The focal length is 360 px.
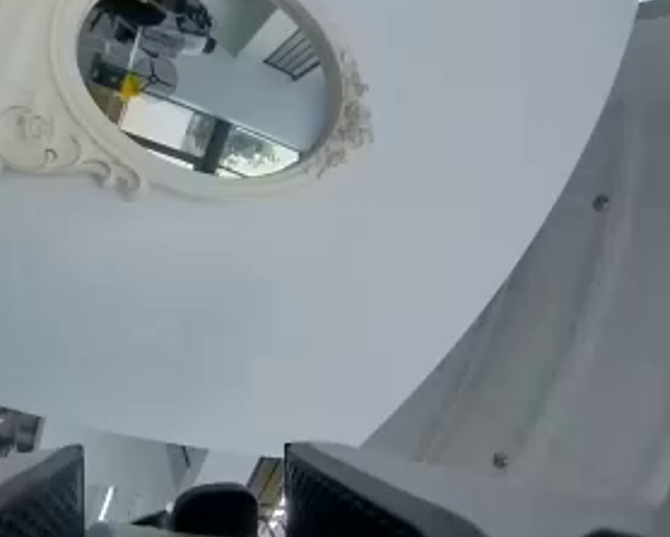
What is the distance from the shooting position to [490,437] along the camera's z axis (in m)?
4.054

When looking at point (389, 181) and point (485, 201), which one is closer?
point (389, 181)

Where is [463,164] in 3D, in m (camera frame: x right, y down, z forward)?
(0.359, -0.274, 1.037)

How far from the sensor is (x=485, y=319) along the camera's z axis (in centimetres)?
449.8

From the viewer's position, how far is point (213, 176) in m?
0.662

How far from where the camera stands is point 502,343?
14.072 feet

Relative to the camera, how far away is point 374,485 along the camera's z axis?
7.0cm

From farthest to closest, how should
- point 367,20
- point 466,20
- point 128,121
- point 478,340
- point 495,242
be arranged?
point 478,340, point 495,242, point 466,20, point 367,20, point 128,121

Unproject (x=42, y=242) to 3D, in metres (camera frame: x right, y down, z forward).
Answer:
(-0.532, -0.054, 0.524)

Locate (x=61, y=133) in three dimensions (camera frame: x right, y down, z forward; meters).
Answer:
(-0.455, -0.251, 0.489)

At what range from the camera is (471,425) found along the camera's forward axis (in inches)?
167.44

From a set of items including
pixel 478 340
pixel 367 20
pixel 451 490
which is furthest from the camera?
pixel 478 340

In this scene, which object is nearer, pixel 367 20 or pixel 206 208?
pixel 206 208

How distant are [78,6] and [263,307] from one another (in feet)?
2.400

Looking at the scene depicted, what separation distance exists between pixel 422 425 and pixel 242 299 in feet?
14.782

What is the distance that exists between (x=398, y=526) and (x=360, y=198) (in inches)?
33.13

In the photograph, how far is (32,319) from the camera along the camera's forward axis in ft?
1.779

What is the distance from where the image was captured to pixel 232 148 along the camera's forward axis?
2.401 ft

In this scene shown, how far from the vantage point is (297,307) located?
85.9cm

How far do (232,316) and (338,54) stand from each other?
622mm

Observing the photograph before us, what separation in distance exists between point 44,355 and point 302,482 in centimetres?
76.4

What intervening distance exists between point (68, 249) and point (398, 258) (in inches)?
30.75

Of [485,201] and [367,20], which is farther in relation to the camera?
[485,201]
